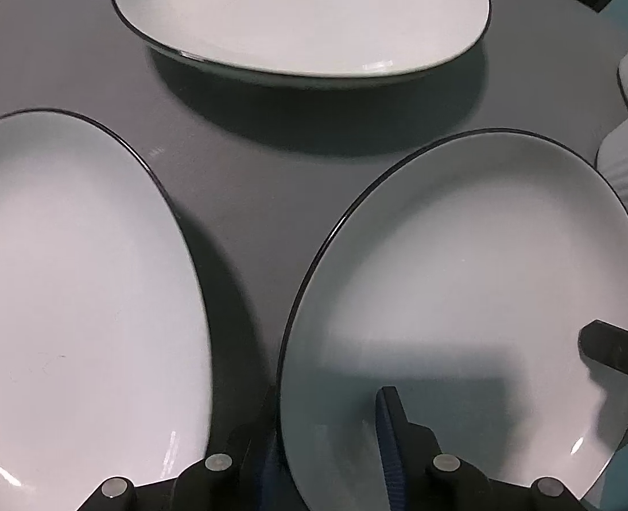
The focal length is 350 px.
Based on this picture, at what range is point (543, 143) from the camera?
111 millimetres

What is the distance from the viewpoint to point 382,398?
0.349ft

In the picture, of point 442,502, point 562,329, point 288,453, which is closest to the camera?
point 442,502

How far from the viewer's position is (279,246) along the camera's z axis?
0.446 ft

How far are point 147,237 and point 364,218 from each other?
0.071 m

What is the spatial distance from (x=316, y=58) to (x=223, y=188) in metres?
0.066

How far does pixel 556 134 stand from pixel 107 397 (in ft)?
0.861

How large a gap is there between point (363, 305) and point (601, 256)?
0.121 metres

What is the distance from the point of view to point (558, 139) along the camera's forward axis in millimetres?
168

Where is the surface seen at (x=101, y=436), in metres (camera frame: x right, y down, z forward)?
(-0.082, 0.065, 0.104)

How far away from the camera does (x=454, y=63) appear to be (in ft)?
0.527

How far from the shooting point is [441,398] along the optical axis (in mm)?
122

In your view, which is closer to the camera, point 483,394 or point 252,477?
point 252,477

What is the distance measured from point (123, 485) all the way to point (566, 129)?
26.7cm

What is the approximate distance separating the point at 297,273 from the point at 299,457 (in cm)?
6.8

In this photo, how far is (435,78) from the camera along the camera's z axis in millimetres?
157

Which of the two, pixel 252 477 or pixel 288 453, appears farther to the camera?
pixel 288 453

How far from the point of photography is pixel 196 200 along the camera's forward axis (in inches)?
5.23

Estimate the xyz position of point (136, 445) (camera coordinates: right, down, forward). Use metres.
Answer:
(-0.066, 0.066, 0.103)

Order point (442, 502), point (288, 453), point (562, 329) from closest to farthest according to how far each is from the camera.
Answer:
point (442, 502)
point (288, 453)
point (562, 329)

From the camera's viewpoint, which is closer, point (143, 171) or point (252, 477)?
point (252, 477)

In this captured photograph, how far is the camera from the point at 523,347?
0.129 metres

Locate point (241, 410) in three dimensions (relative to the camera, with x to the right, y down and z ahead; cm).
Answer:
(-2.9, 5.9, 12.6)
